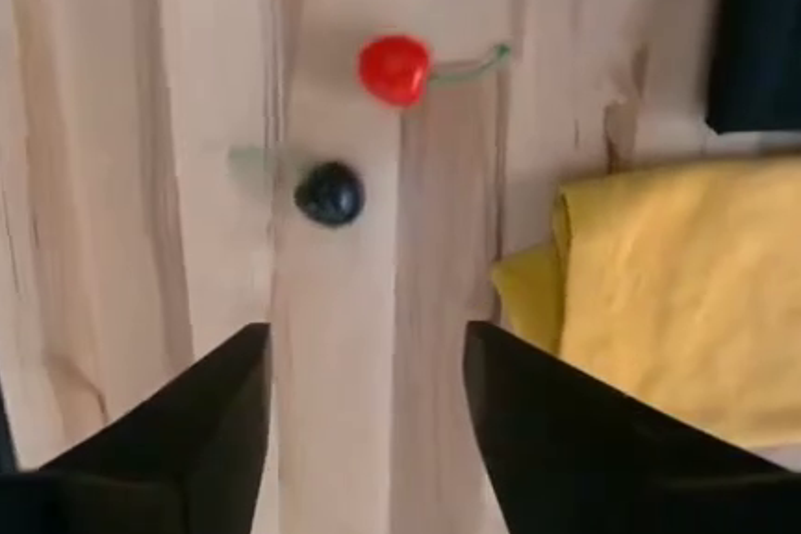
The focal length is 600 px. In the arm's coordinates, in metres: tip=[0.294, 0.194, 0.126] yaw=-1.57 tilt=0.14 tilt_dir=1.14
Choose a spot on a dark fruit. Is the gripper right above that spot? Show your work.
Dark fruit: pixel (330, 197)
Where the gripper would land: (390, 190)
Offset right in the picture ≈ -0.021 m
Offset up in the picture ≈ 0.001 m
Picture right, in the arm's axes = (cos(yaw), sin(yaw)) = (cos(-1.57), sin(-1.57)) = (0.001, -1.000)
Picture up, in the arm's axes = (-sin(yaw), cos(yaw)) = (1.000, 0.001)
Move = offset right · picture right + offset up · picture up = -0.021 · (0.001, -1.000) + 0.001 · (1.000, 0.001) = (0.001, 0.021) m
Target = tip + move = (0.294, 0.194) + (0.001, 0.021) = (0.295, 0.215) m
Distance to move = √(0.001² + 0.021²) = 0.021 m
Lined up (within 0.02 m)? 0.021 ≥ 0.02, so no
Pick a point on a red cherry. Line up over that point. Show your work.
Red cherry: pixel (392, 67)
Where the gripper would land: (390, 190)
Offset right in the picture ≈ 0.000 m
Offset up in the picture ≈ 0.046 m
Picture right, in the arm's axes = (cos(yaw), sin(yaw)) = (cos(-1.57), sin(-1.57)) = (0.001, -1.000)
Picture up, in the arm's axes = (-sin(yaw), cos(yaw)) = (1.000, 0.001)
Move = offset right · picture right + offset up · picture up = 0.000 · (0.001, -1.000) + 0.046 · (1.000, 0.001) = (0.046, 0.000) m
Target = tip + move = (0.294, 0.194) + (0.046, 0.000) = (0.340, 0.194) m
Distance to move = √(0.046² + 0.000²) = 0.046 m
Lined up already (within 0.02 m)? 0.046 ≥ 0.02, so no
